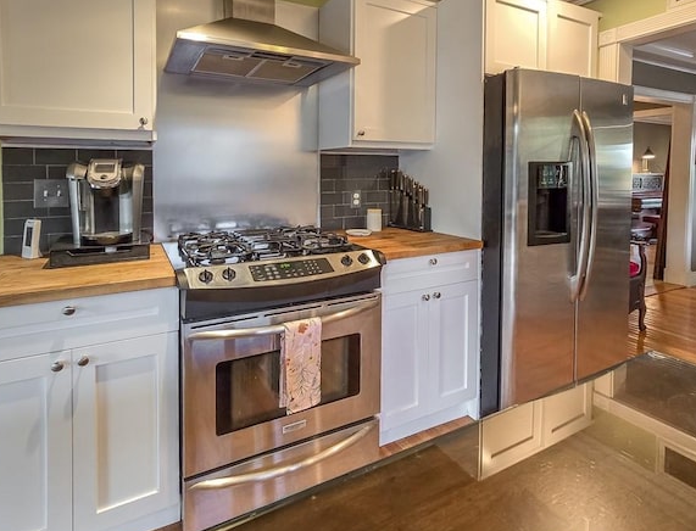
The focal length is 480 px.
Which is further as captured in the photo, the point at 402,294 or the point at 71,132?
the point at 402,294

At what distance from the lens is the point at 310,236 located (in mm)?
2318

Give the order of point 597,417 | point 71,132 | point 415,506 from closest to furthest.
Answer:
point 415,506 < point 597,417 < point 71,132

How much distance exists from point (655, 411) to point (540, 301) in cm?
145

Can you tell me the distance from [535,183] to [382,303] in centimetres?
101

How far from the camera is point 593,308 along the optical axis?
2.75 meters

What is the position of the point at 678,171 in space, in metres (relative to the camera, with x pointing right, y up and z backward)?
(3.82, 1.09, -5.68)

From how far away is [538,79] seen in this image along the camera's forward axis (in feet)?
7.81

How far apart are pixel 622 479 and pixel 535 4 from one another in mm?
2532

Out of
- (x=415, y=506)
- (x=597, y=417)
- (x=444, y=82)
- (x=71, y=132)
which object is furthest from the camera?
(x=444, y=82)

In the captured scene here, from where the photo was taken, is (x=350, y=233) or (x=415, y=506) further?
(x=350, y=233)

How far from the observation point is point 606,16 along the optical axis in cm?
303

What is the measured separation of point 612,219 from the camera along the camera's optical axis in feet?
8.95

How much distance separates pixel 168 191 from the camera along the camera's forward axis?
7.82 feet

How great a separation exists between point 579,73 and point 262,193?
199cm

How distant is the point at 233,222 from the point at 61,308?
118 cm

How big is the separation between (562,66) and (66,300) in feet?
9.15

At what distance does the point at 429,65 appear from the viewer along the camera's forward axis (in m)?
2.74

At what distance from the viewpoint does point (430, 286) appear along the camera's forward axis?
7.87ft

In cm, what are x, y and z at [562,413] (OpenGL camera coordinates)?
(48, -33, -111)

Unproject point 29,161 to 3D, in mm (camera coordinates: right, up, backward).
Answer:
(-1391, 456, -2056)

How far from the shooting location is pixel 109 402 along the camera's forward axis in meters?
1.62

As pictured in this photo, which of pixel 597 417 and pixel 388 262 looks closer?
pixel 597 417
